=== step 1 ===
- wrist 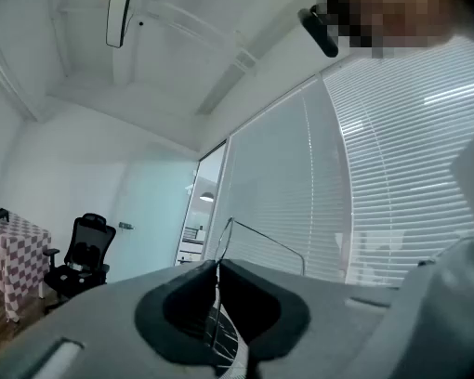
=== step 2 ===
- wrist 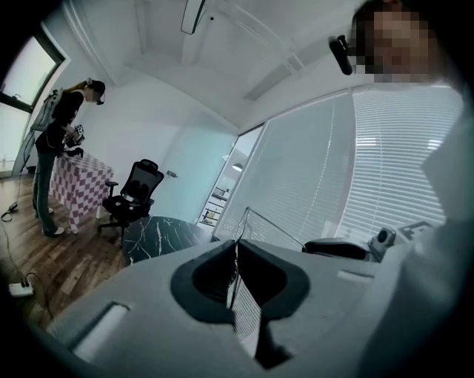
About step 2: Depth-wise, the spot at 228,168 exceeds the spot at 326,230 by 194.4 cm.
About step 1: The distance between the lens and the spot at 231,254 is 101.9 cm.
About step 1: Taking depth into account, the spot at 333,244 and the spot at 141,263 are 229.5 cm apart.
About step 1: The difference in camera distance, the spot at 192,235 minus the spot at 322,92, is 142.5 cm.
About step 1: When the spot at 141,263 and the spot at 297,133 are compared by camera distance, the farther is the spot at 141,263.
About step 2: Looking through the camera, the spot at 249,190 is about 121.9 cm away.
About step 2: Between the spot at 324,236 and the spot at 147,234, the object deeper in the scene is the spot at 147,234.
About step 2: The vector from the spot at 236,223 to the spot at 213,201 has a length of 131.0 cm.
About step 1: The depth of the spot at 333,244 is 53.1 cm.
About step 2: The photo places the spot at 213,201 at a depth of 238.4 cm.
